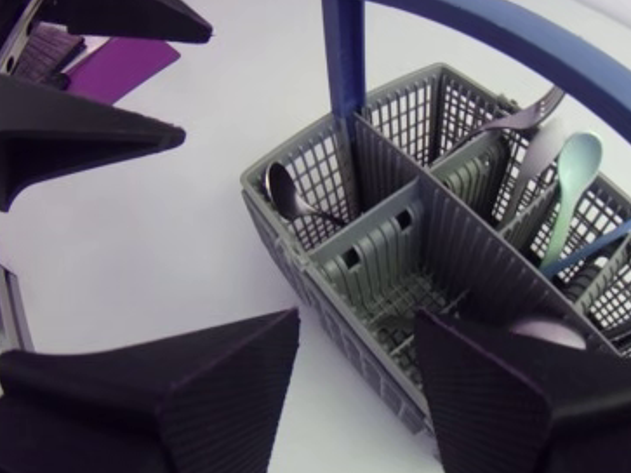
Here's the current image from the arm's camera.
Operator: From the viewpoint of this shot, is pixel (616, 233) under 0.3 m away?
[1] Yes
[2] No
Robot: 1
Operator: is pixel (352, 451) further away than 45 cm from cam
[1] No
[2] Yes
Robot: 1
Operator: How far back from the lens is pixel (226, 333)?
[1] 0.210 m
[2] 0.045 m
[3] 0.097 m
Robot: 3
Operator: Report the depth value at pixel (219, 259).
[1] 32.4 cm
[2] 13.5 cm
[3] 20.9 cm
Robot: 1
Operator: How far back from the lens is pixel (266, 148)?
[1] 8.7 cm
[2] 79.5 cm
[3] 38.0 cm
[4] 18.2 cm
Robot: 3
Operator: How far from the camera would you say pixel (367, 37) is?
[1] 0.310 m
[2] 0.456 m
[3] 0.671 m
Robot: 2
